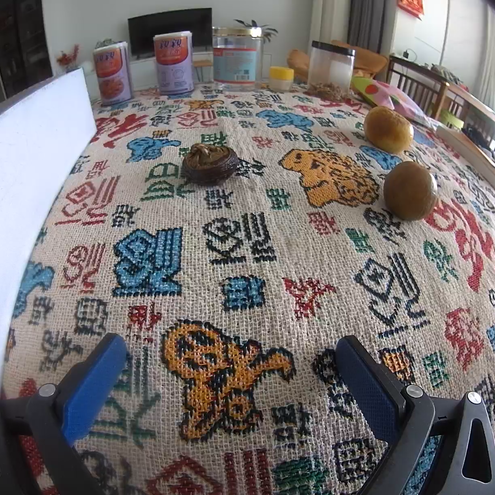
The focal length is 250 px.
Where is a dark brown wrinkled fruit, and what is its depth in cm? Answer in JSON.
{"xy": [210, 162], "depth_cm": 16.9}
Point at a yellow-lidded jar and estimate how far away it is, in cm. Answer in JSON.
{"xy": [281, 78], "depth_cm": 35.5}
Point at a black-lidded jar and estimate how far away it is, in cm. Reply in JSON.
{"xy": [331, 69], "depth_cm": 32.7}
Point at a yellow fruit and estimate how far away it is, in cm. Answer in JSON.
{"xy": [388, 128], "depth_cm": 21.5}
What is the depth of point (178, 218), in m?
0.16
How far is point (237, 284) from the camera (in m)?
0.13
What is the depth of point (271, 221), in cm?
16.2
